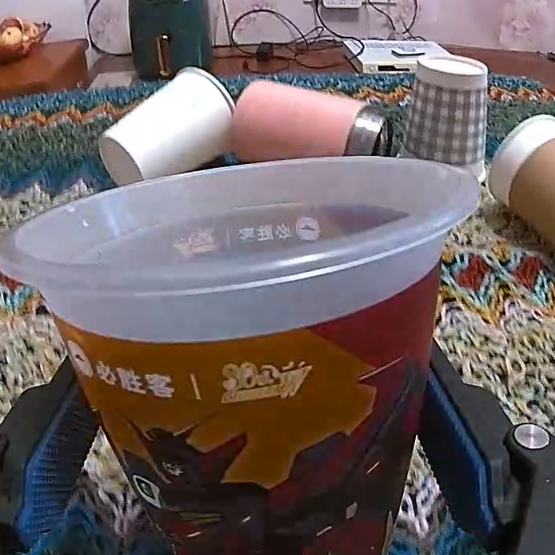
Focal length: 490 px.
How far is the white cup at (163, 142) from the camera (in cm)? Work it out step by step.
True span ~ 10.1 cm
Edge pixels: (115, 181), (228, 91)
Span in pixels = sqrt((228 - 115)**2 + (181 - 91)**2) = 144 px
Depth = focal length * true span / span in pixels = 490 * 10.1 / 144 = 34.4 cm
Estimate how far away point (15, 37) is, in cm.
121.8
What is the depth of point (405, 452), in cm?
8.7
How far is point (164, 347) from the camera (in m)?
0.064
